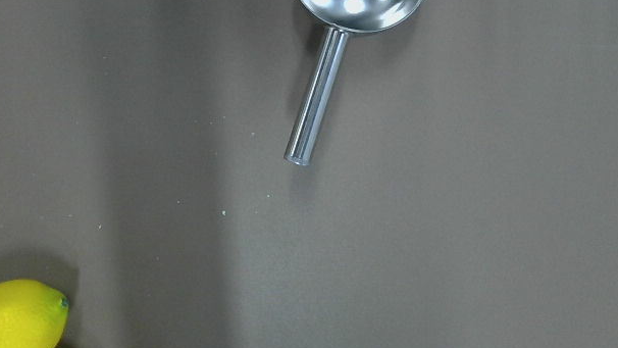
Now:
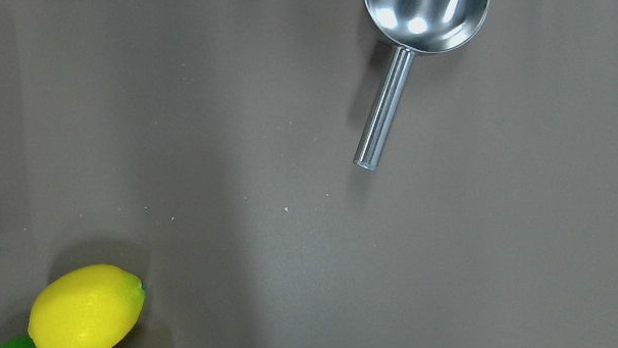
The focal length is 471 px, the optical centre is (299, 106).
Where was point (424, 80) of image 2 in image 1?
[369, 65]
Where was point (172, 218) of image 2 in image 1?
[100, 227]
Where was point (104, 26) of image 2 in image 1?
[17, 18]
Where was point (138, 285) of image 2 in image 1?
[58, 301]
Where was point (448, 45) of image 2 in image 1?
[386, 23]
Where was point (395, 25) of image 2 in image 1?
[328, 4]
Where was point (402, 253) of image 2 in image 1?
[354, 257]
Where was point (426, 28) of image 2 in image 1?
[364, 6]
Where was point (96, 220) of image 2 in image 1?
[17, 231]
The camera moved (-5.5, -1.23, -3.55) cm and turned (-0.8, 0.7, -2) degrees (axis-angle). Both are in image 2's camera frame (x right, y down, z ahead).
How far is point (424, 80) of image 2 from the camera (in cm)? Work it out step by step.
Match in image 1: (369, 65)
Lens distortion: small
Corrected for the turn = (369, 65) rotated by (0.8, -0.7, 2) degrees = (365, 61)
Parallax in x = 365 - 424 = -59 px
Pixels from centre = 365 - 299 = 66 px
Depth = (focal length · move right - pixels from centre · move ahead) / parallax = (471 · (-5.5) - 66 · (-3.55)) / (-59) = (-2590.5 - (-234.3)) / (-59) = -2356.2 / (-59) = 39.9 cm
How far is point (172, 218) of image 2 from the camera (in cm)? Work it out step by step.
Match in image 1: (100, 227)
Lens distortion: small
Corrected for the turn = (100, 227) rotated by (0.8, -0.7, 2) degrees = (90, 214)
Parallax in x = 90 - 172 = -82 px
Pixels from centre = 90 - 299 = -209 px
Depth = (focal length · move right - pixels from centre · move ahead) / parallax = (471 · (-5.5) - (-209) · (-3.55)) / (-82) = (-2590.5 - 741.95) / (-82) = -3332.45 / (-82) = 40.6 cm
